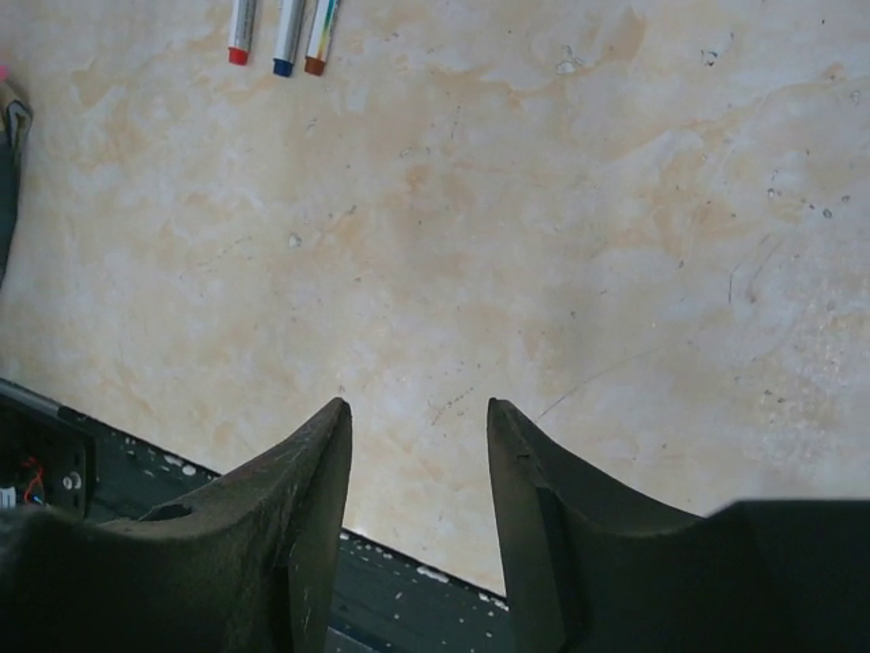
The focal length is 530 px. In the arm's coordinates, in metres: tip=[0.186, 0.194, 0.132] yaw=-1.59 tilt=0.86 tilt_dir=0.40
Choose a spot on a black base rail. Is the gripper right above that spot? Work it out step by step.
Black base rail: at (82, 463)
Going straight down, the gripper lands at: (531, 349)
Gap right in the image: about -0.342 m
Gap up in the image: about -0.111 m
Image right, in the arm's axes = (cos(yaw), sin(yaw)) = (cos(-1.59), sin(-1.59)) = (-0.019, -1.000)
Image up, in the arm's axes = (-sin(yaw), cos(yaw)) = (1.000, -0.019)
Move = gap right * image right + gap up * image up = -0.342 * (-0.019, -1.000) + (-0.111) * (1.000, -0.019) = (-0.105, 0.344) m
Goal = tip + move = (0.186, 0.194) + (-0.105, 0.344) = (0.081, 0.538) m
Length of the move = sqrt((-0.105)^2 + 0.344^2) = 0.360 m
Lined up (within 0.02 m)? 0.360 >= 0.02, so no
